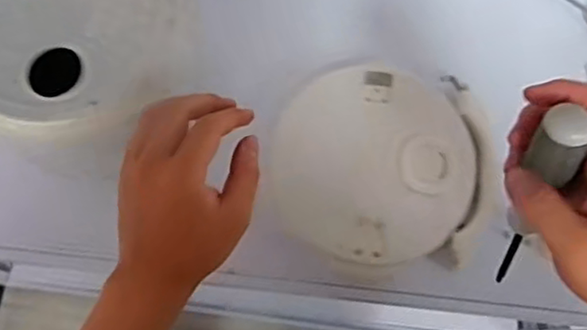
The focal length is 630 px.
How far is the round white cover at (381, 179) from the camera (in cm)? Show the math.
Opposite edges: (264, 170), (497, 170)
True span ≈ 23.1 cm
Apparent span = 497 - 264 = 233 px
Depth = focal length · true span / apparent span = 630 · 23.1 / 233 = 62.5 cm
